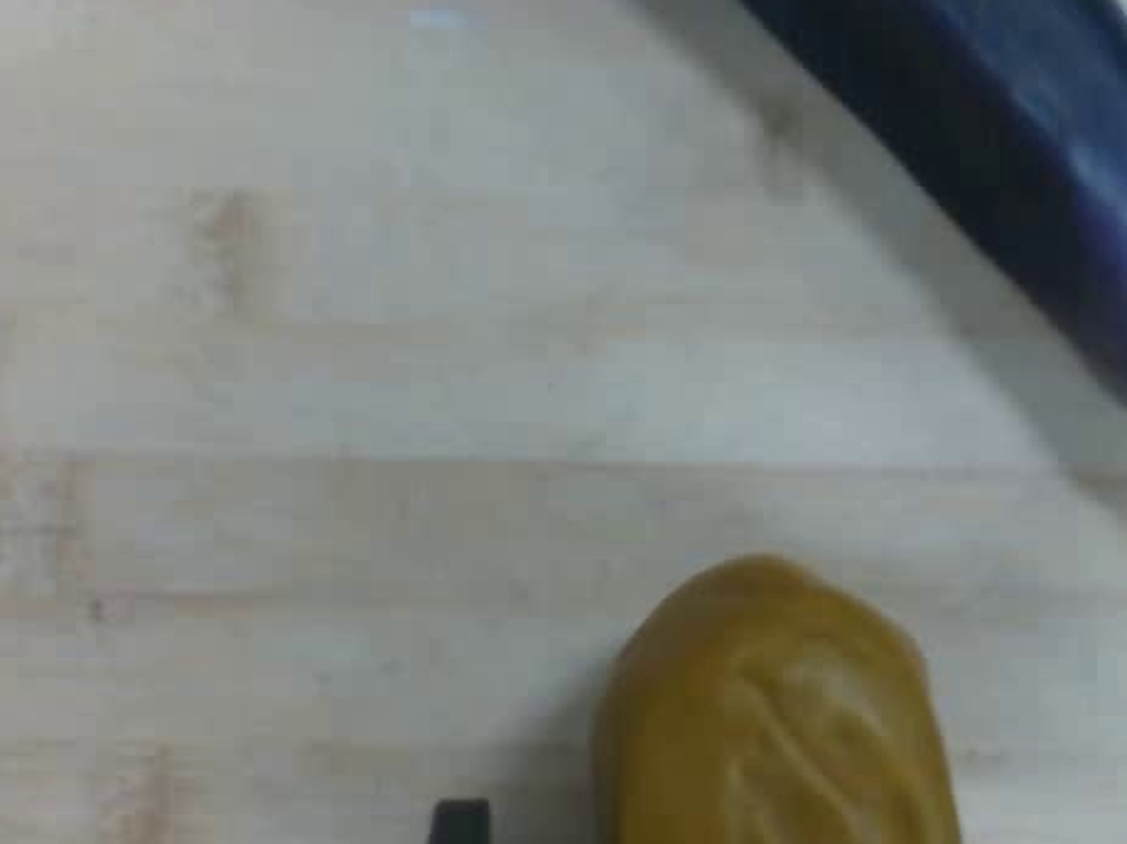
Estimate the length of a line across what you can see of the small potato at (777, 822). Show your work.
True size ≈ 4.5 cm
Opposite edges: (606, 837), (954, 807)
Apparent size = √((954 − 606)² + (837 − 807)²) = 349 px
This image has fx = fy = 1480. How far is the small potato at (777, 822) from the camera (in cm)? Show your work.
Depth = focal length × true size / apparent size = 1480 × 4.5 / 349 = 19.1 cm
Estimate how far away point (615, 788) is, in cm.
19.3
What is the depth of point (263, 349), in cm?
25.0
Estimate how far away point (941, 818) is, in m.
0.19
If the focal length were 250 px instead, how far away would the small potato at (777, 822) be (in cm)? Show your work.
Depth = focal length × true size / apparent size = 250 × 4.5 / 349 = 3.2 cm
